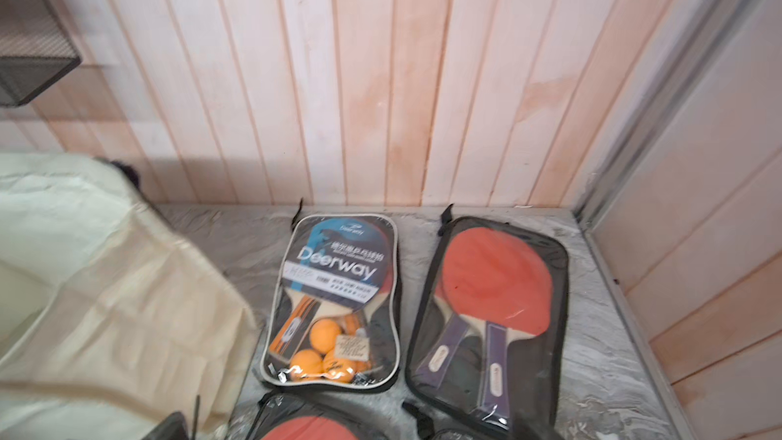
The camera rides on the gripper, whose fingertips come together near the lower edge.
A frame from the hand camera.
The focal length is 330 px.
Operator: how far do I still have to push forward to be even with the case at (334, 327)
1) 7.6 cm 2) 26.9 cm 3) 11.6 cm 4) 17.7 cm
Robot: 2) 26.9 cm
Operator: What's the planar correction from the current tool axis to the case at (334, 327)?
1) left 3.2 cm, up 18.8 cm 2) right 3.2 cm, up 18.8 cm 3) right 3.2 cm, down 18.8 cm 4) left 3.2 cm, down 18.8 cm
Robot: 4) left 3.2 cm, down 18.8 cm
